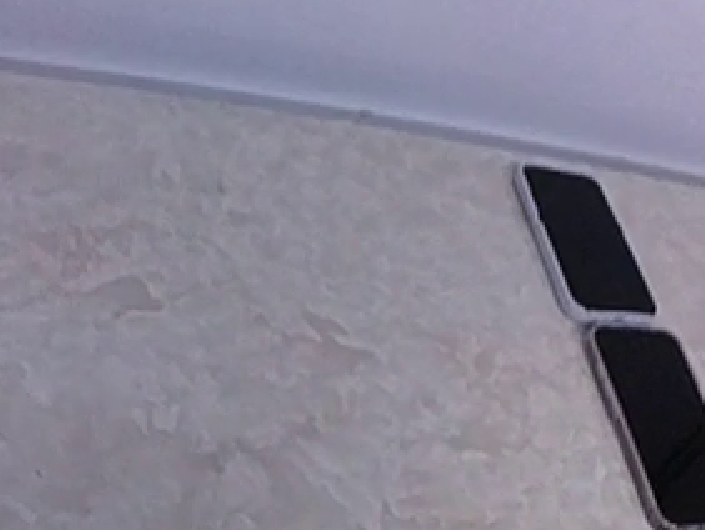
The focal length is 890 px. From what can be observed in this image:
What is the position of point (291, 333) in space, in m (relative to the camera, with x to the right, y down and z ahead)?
(-0.034, 0.038, 0.489)

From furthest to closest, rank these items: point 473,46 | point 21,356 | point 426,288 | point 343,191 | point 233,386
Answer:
1. point 473,46
2. point 343,191
3. point 426,288
4. point 233,386
5. point 21,356

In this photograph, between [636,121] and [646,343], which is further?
[636,121]

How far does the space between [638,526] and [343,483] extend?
17.1 cm

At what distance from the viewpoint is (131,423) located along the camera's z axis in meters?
0.42

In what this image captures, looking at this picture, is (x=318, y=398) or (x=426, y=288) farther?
(x=426, y=288)

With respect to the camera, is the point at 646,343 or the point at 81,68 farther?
the point at 81,68

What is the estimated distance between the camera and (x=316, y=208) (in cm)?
57.1

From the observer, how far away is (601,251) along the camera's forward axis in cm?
61.3

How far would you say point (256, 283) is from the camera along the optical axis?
50.8 centimetres

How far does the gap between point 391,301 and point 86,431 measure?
20.4cm

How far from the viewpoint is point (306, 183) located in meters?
0.58

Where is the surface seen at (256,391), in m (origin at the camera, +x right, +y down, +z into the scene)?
(-0.050, 0.065, 0.455)

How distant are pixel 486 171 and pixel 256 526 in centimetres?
35.7

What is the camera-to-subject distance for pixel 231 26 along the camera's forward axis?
2.015 ft

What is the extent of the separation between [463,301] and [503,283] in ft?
0.13

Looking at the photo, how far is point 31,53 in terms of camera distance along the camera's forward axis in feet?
1.97

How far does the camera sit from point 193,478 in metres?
0.41

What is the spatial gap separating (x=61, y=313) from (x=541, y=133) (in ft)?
1.43

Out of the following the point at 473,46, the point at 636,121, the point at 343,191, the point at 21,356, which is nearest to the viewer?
the point at 21,356

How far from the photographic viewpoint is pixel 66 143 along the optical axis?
540 millimetres

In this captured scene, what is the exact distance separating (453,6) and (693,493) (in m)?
0.38

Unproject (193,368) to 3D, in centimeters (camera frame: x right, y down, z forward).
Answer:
(-8.2, 5.4, 45.2)
